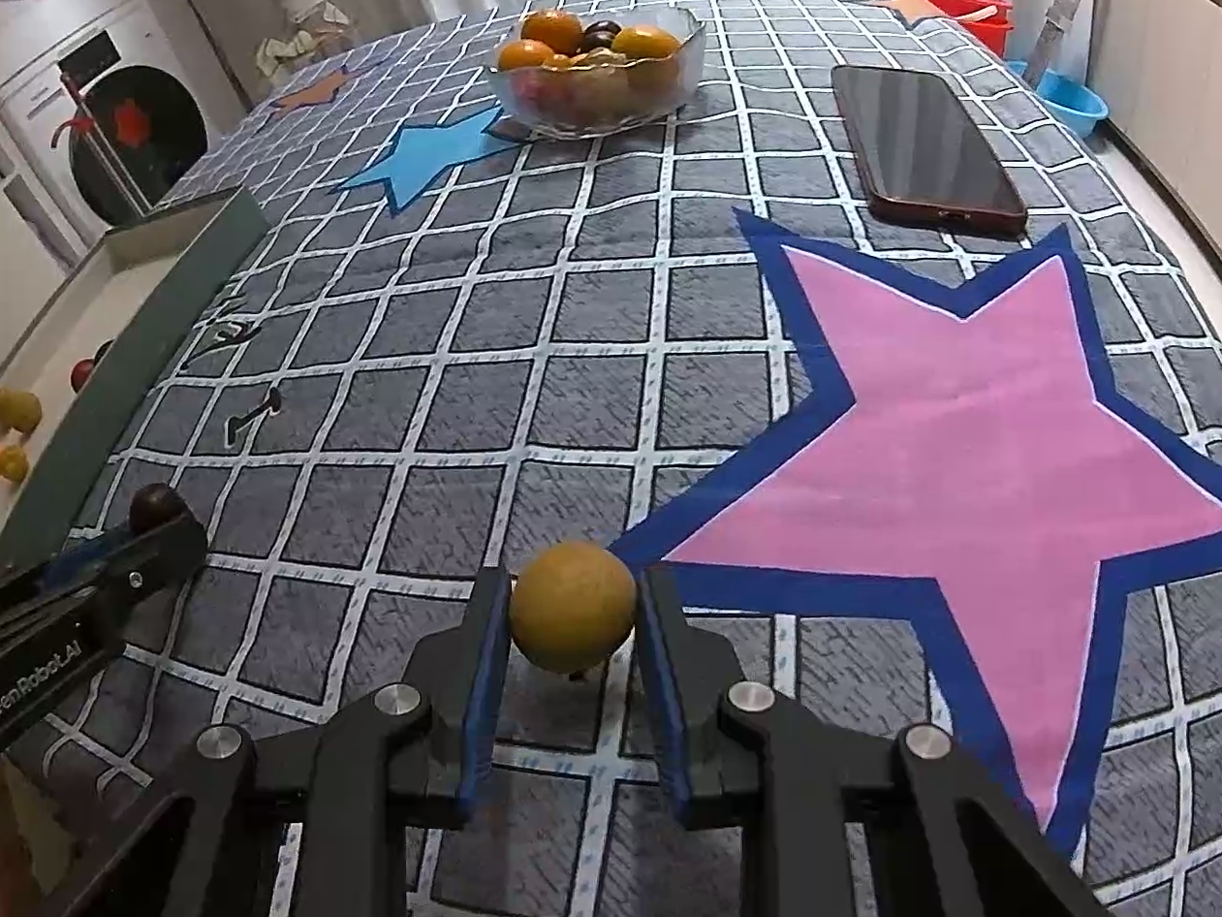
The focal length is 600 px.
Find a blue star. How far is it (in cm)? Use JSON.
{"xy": [425, 152], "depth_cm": 33.1}
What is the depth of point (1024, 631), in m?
0.112
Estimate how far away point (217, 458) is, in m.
0.213
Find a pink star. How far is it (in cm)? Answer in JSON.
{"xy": [974, 467], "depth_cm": 14.1}
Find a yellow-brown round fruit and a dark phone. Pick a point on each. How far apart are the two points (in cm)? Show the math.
Yellow-brown round fruit: at (571, 607), depth ~ 10.6 cm
Dark phone: at (925, 165), depth ~ 21.4 cm
Gap across the image ~ 22.2 cm
Depth gap = 21.4 - 10.6 = 10.8 cm
Total distance = sqrt(gap across the image**2 + depth gap**2) = sqrt(22.2**2 + 10.8**2) = 24.7 cm
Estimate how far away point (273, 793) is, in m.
0.061
